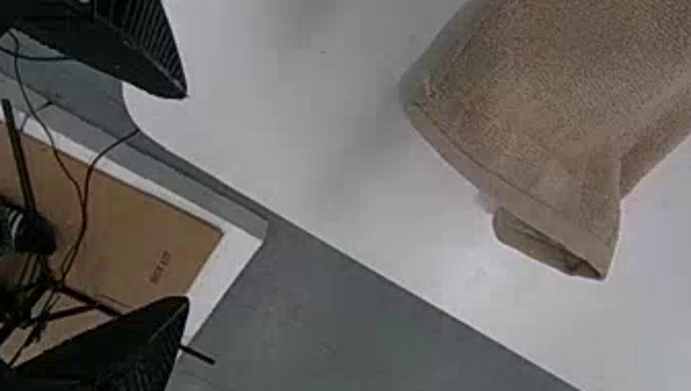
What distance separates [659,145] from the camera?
0.883 ft

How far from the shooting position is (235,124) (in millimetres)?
278

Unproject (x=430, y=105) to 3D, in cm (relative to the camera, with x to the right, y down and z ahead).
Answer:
(4.9, -5.1, 25.5)

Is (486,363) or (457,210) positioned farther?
(486,363)

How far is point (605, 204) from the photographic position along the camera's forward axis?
0.847 ft

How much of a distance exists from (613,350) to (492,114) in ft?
0.94

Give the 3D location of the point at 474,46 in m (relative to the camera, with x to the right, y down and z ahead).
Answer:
(0.070, -0.081, 0.240)

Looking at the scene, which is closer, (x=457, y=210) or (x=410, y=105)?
(x=410, y=105)

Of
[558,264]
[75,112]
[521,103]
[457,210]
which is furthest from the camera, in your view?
[75,112]

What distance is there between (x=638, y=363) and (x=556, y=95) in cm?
30.4

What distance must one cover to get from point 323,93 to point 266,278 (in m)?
1.18

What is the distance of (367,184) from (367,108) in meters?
0.05

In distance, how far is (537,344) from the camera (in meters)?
0.38

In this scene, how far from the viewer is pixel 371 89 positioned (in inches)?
10.56

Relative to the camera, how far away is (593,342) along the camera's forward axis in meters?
0.39

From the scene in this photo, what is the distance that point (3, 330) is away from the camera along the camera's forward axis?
1.16 meters

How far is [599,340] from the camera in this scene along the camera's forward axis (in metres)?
0.38
